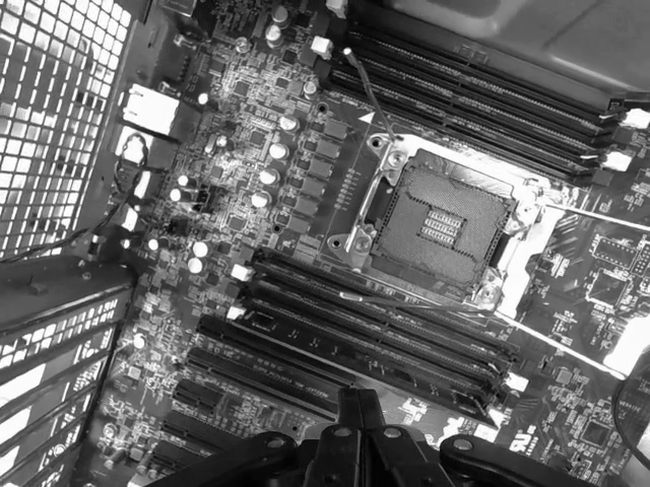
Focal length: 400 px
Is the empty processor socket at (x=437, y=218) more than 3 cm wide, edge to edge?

Yep.

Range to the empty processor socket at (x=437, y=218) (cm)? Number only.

20.8

